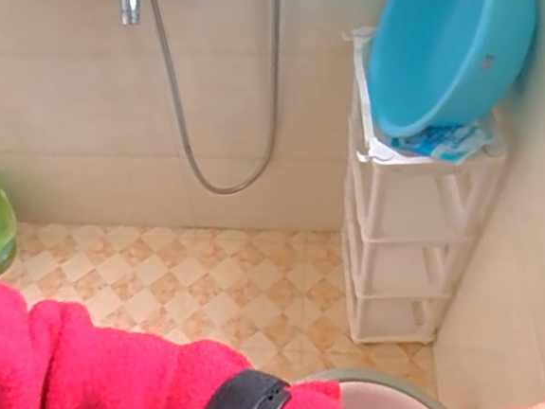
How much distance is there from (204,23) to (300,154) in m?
0.384

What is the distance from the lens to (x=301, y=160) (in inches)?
51.64

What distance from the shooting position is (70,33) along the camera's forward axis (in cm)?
108.2

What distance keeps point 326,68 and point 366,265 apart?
0.394 m

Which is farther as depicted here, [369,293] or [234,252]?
[234,252]

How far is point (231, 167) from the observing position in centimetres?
133.8

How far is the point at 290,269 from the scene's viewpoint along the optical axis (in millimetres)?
1460

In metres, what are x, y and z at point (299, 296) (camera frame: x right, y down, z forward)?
(0.067, 0.227, 1.423)

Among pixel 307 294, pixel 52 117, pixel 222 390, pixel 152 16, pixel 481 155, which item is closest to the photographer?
pixel 222 390

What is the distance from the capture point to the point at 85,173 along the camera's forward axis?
1428 millimetres

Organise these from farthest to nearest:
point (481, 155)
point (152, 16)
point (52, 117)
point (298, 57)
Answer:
point (52, 117), point (298, 57), point (152, 16), point (481, 155)

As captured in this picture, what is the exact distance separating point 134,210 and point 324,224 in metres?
0.513

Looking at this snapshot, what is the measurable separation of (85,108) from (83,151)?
13.3 centimetres

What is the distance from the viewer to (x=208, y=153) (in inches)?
52.17

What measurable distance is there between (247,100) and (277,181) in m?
0.266

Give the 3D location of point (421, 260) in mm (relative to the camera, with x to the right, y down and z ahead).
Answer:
(287, 108, 1120)

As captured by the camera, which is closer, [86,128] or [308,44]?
[308,44]

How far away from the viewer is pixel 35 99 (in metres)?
1.258

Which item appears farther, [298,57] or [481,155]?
[298,57]

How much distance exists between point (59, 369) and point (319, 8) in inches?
34.18

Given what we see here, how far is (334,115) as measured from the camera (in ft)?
3.998

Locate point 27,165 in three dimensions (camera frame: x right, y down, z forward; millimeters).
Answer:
(-625, -101, 1442)

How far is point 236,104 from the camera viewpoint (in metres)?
1.206
